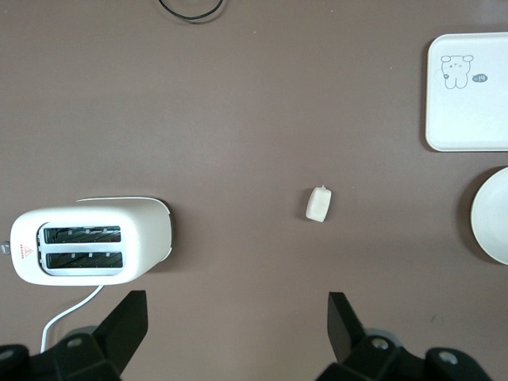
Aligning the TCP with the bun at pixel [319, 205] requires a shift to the right.
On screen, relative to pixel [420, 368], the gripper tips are higher.
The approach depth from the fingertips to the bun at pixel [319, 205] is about 42.3 centimeters.
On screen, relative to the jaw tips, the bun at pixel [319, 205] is higher.
